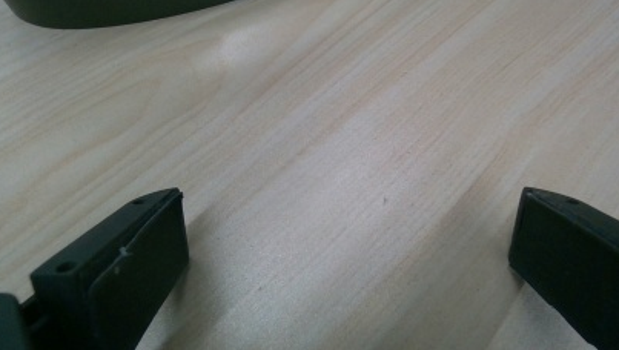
Compared with pixel (229, 234), pixel (268, 102) is farther from the lens by 21 millimetres.
Compared with pixel (189, 260), pixel (530, 83) is farther from the lens by 28 millimetres.
The segment joining pixel (268, 102) and pixel (530, 83) has a length of 99 millimetres.
The depth of pixel (472, 238) is 99 millimetres.
